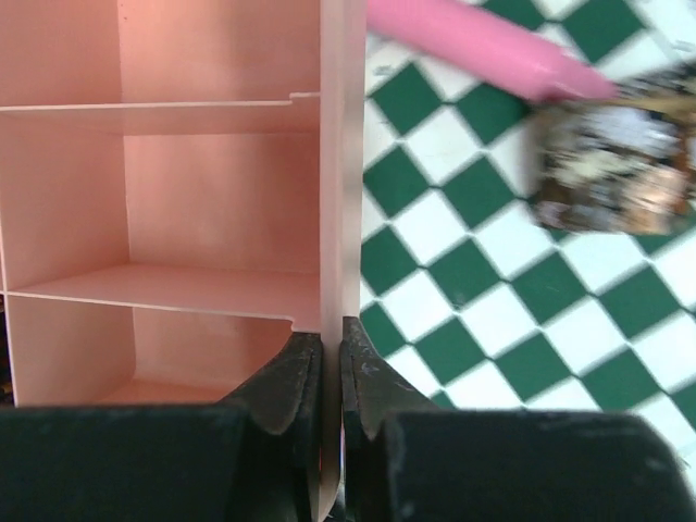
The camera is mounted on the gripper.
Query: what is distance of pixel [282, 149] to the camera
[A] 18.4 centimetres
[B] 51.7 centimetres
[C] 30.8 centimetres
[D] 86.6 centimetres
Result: [A]
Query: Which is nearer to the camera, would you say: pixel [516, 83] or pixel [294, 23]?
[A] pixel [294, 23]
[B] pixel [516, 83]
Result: [A]
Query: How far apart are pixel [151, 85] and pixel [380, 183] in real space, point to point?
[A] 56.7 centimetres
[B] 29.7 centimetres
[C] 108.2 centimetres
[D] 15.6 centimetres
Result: [D]
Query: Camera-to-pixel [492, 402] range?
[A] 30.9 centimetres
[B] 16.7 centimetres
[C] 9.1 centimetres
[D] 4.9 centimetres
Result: [A]
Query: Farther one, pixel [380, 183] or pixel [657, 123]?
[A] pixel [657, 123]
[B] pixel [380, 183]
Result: [B]
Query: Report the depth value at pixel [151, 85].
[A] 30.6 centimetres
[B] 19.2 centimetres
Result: [B]
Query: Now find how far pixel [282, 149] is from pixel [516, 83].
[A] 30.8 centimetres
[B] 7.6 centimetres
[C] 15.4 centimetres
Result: [C]
